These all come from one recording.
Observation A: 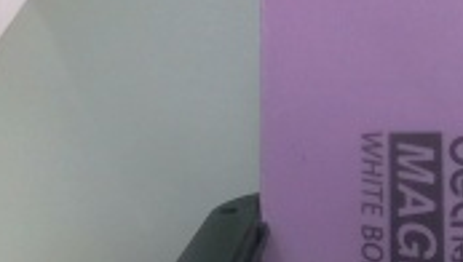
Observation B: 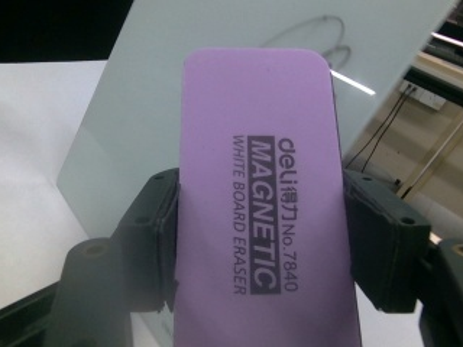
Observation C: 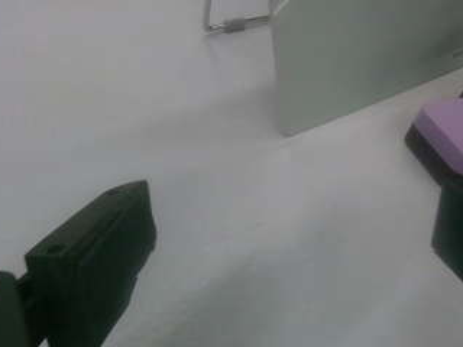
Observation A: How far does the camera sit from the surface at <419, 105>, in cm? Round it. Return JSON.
{"result_cm": 9}
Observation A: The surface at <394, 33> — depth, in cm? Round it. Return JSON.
{"result_cm": 9}
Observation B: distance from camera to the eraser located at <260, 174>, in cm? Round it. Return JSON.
{"result_cm": 9}
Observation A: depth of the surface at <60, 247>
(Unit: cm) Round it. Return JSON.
{"result_cm": 20}
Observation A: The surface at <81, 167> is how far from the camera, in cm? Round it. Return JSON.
{"result_cm": 20}
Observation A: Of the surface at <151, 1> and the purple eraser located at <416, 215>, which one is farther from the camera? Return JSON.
{"result": "surface at <151, 1>"}
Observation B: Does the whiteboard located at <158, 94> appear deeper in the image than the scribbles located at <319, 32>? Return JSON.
{"result": true}
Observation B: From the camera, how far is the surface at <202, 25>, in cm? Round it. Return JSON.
{"result_cm": 21}
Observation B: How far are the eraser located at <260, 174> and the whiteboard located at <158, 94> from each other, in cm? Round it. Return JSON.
{"result_cm": 17}
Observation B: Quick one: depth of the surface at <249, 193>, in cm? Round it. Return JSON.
{"result_cm": 9}
